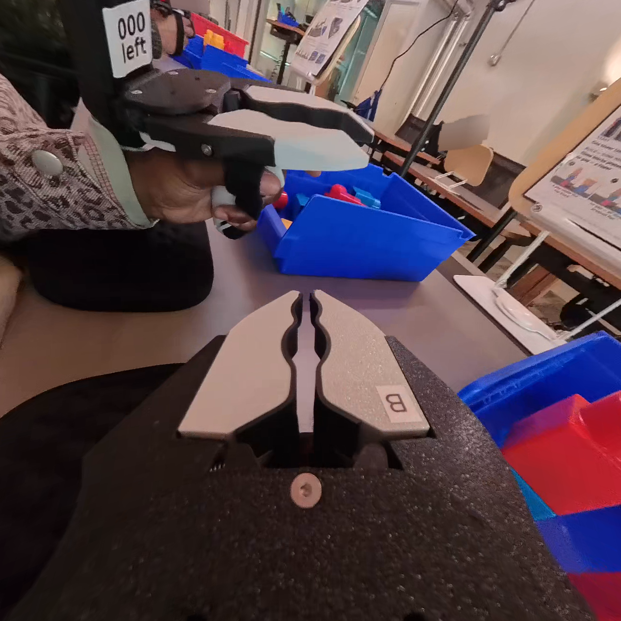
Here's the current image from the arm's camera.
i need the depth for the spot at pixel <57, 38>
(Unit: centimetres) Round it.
60
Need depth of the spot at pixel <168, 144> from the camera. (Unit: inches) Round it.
6
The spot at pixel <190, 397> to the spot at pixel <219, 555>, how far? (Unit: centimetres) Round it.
4
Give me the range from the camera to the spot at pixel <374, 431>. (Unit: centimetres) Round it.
6
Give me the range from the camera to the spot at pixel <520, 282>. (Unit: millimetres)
2323
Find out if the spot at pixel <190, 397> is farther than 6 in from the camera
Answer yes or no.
no
